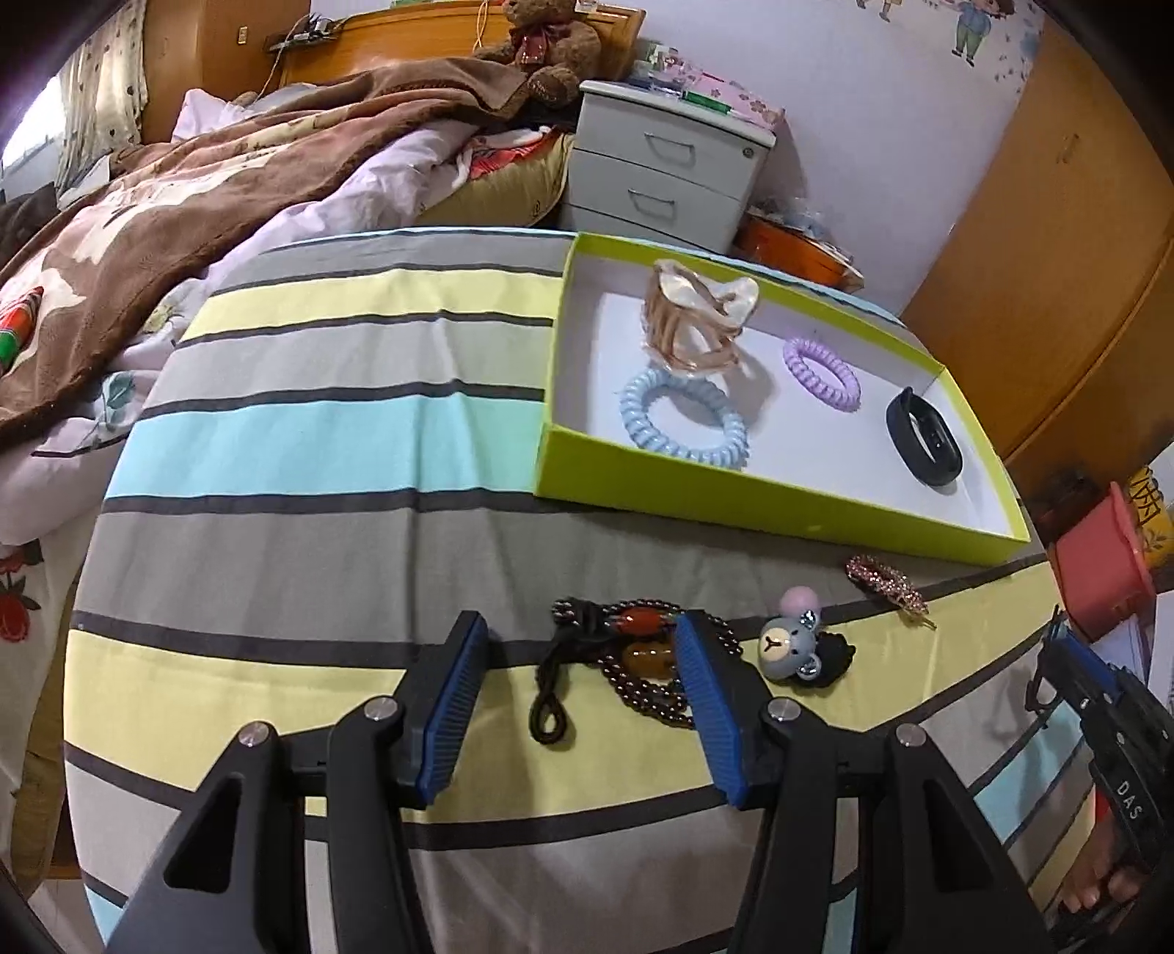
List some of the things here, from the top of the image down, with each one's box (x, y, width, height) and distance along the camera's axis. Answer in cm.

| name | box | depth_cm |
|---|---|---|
| gray drawer cabinet | [560, 81, 215, 172] | 72.6 |
| green and white box | [536, 235, 493, 329] | 18.6 |
| beige hair claw clip | [644, 259, 115, 115] | 15.9 |
| purple spiral hair tie | [782, 338, 79, 74] | 21.5 |
| blue spiral hair tie | [620, 368, 128, 102] | 17.0 |
| black wristband | [886, 387, 77, 100] | 23.1 |
| pink glitter hair clip | [845, 556, 92, 74] | 15.4 |
| dark beaded necklace | [530, 598, 212, 146] | 11.9 |

